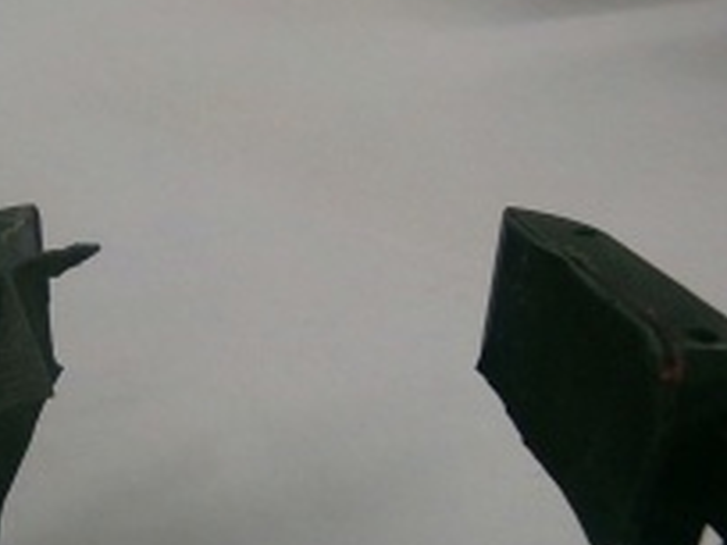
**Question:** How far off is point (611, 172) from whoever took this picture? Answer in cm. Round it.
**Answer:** roughly 27 centimeters

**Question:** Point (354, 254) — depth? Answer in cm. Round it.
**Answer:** roughly 21 centimeters

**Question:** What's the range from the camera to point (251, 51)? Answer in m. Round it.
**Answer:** roughly 0.27 meters

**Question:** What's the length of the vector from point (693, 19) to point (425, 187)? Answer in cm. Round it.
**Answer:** roughly 21 centimeters

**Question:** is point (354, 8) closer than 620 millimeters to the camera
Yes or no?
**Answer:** yes

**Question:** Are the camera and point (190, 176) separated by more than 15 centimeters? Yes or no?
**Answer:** yes

